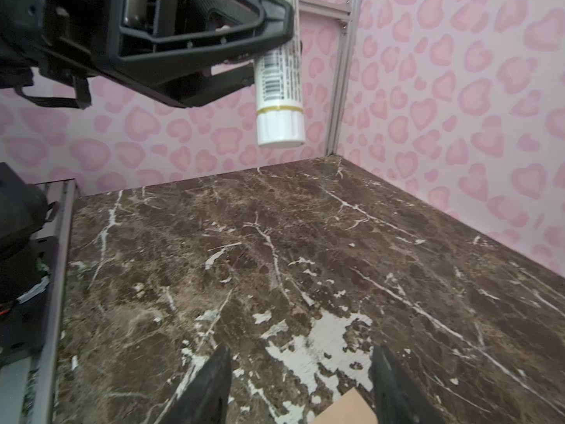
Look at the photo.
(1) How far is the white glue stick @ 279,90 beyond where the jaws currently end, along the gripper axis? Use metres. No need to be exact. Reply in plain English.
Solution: Depth-wise, along the approach, the white glue stick @ 279,90 lies in front of the fingers by 0.07 metres.
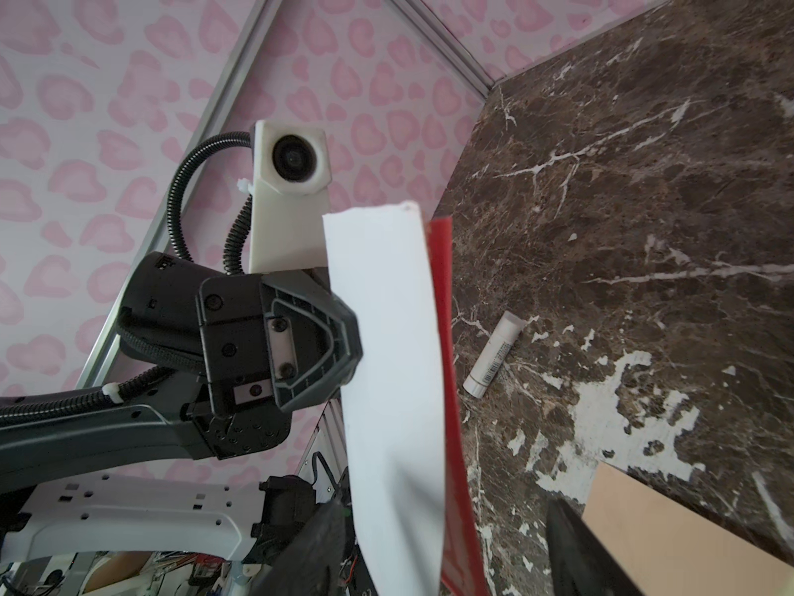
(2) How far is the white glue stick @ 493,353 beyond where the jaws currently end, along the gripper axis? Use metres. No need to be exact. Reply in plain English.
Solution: Depth-wise, along the approach, the white glue stick @ 493,353 lies in front of the fingers by 0.24 metres.
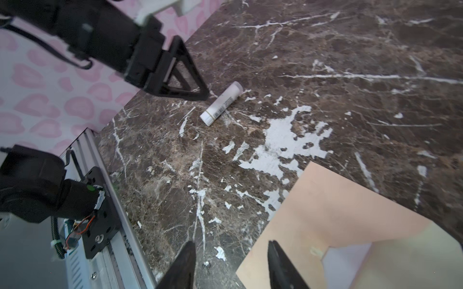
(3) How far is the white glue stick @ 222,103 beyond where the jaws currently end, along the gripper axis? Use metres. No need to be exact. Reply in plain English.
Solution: Depth-wise, along the approach, the white glue stick @ 222,103 lies in front of the fingers by 0.25 metres.
